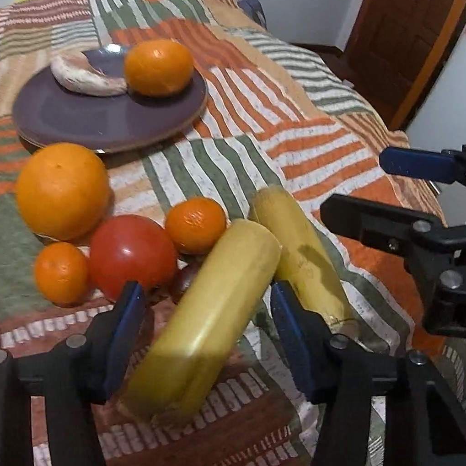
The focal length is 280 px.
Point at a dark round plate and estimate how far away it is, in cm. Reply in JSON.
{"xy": [49, 115], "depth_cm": 22.1}
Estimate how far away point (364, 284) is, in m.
0.167
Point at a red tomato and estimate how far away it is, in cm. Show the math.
Location: (130, 247)
Opposite edges: (90, 265), (172, 242)
Span in the image = √((172 - 90)² + (265 - 242)²) = 85 px
True span ≈ 4.3 cm
Depth = focal length × true span / span in the image = 280 × 4.3 / 85 = 14.2 cm
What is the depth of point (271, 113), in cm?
27.8
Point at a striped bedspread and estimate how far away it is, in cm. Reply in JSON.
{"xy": [326, 138], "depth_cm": 26.7}
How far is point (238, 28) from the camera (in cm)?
44.3
